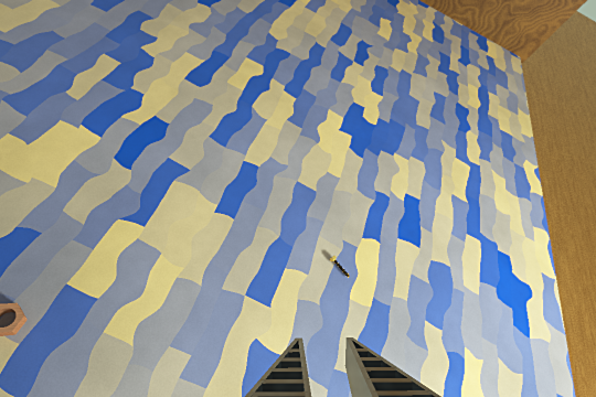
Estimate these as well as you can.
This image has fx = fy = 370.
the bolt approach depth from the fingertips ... 6.0 inches
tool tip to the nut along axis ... 2.4 inches
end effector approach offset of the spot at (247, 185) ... 7.3 inches
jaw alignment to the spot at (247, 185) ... left by 1.8 inches / up by 1.4 inches
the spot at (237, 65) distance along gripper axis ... 11.6 inches
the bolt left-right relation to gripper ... right
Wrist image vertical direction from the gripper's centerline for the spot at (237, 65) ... up
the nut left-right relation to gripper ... left
